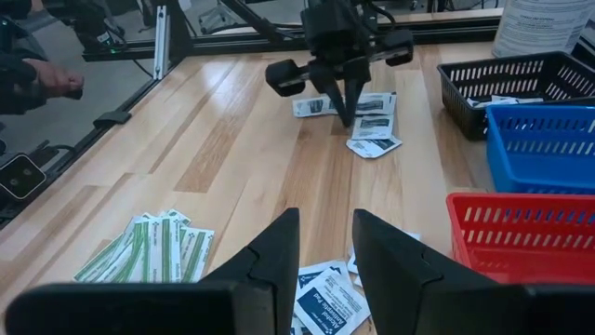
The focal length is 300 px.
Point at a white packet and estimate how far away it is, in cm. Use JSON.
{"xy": [368, 148], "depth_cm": 36.8}
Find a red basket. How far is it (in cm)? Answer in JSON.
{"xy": [523, 234], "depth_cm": 23.7}
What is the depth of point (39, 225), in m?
0.347
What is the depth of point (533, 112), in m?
0.298
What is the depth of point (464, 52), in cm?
52.3
